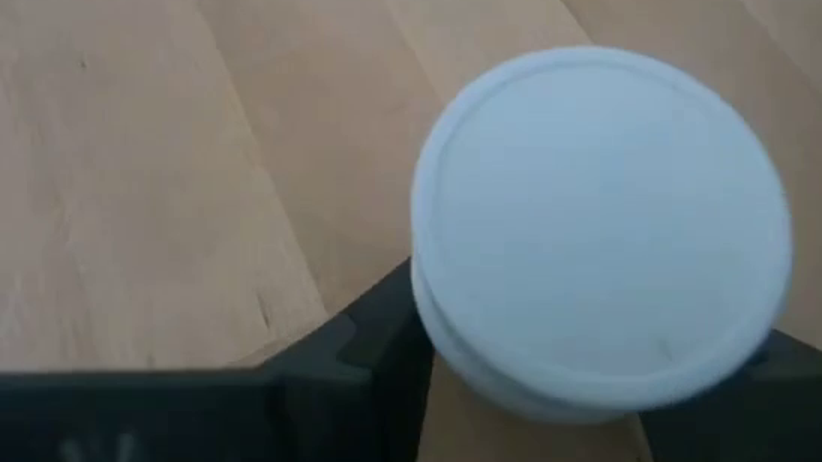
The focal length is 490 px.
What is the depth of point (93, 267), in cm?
11.3
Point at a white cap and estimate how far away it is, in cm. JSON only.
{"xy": [602, 213], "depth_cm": 5.9}
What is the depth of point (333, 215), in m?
0.118
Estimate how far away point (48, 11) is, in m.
0.140
